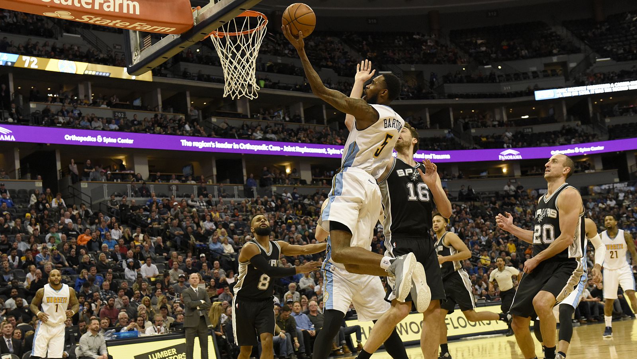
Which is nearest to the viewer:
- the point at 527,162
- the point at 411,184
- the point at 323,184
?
the point at 411,184

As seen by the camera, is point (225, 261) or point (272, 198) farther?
point (272, 198)

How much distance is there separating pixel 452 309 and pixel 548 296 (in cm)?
357

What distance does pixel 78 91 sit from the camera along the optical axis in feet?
95.3

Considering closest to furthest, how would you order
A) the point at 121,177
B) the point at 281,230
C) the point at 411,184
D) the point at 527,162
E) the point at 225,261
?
the point at 411,184 → the point at 225,261 → the point at 281,230 → the point at 121,177 → the point at 527,162

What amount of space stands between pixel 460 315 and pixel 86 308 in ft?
27.6

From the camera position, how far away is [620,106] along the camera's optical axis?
4172 centimetres

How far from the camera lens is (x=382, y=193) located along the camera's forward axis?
18.6 ft

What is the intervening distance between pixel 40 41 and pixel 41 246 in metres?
14.7

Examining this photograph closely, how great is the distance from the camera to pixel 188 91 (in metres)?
31.7

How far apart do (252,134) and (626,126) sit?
78.3 ft

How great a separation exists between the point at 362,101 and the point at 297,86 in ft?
98.1

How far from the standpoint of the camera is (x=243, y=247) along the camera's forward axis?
23.6 ft

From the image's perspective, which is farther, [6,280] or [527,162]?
[527,162]

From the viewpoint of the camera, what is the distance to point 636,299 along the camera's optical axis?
11.8m

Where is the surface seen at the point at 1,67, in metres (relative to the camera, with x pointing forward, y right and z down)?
(25.50, -13.15, -4.66)

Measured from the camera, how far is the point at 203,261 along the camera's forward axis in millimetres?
17172

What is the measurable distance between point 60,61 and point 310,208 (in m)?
12.3

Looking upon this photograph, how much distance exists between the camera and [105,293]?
1446 cm

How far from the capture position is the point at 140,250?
17766 millimetres

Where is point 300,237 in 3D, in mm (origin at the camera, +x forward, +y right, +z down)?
(20562, -593, 1934)

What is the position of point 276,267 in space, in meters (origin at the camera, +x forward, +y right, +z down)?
(7.27, -0.49, 1.04)

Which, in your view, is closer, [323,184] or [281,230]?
[281,230]
